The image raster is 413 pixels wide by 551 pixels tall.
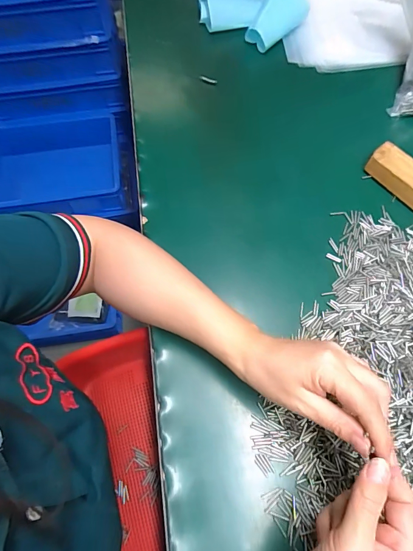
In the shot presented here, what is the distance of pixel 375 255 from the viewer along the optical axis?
1.301 feet

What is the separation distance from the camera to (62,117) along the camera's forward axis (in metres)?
1.132

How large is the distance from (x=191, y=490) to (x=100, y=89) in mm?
1102

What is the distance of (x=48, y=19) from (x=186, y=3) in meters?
0.498

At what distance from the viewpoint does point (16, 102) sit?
3.540 ft

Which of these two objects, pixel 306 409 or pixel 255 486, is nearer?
pixel 306 409

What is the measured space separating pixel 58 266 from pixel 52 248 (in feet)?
0.062

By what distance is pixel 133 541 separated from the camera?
15.60 inches

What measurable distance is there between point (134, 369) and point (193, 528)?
0.717ft

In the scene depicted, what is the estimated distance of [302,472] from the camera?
0.300m

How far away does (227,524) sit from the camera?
0.288 meters

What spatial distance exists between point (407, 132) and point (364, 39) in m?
0.176

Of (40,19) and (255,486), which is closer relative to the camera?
(255,486)

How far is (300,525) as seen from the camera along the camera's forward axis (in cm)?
27.9

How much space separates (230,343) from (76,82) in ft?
3.396

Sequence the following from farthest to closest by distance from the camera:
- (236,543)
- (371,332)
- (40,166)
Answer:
(40,166), (371,332), (236,543)

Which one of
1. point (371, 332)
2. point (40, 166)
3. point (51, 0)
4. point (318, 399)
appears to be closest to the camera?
point (318, 399)

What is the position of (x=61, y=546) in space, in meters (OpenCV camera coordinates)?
(-0.092, 0.175, 0.217)

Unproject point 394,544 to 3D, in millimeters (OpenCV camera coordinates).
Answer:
(121, 174, 208)

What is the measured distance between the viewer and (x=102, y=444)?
0.303m

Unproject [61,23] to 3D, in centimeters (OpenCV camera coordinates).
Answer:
(-35.0, -60.9, 92.2)

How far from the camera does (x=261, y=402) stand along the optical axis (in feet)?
1.080

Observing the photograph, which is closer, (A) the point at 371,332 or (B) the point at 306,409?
(B) the point at 306,409
